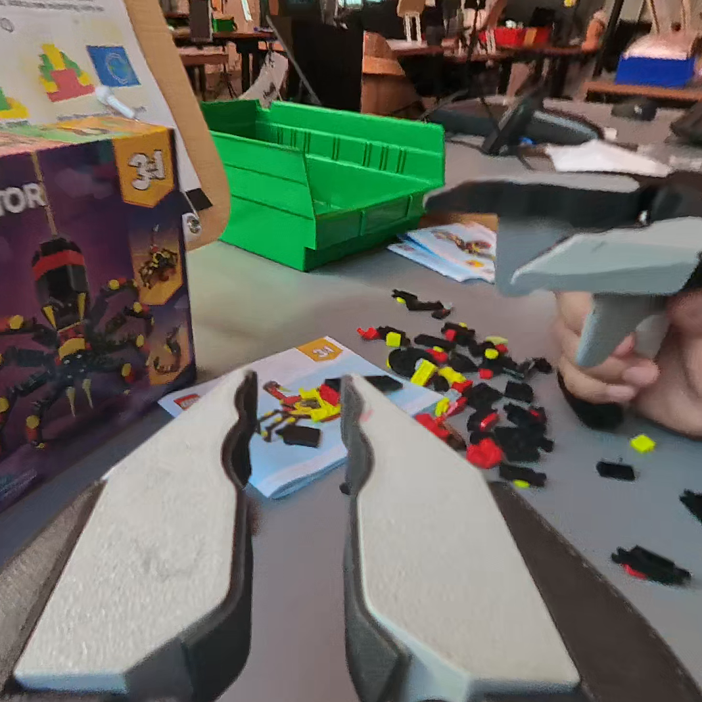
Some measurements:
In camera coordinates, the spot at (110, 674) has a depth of 0.06 m.
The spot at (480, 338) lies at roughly 0.41 m from the camera.
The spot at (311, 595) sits 0.20 m from the camera.
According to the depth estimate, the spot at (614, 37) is 4.17 m from the camera.
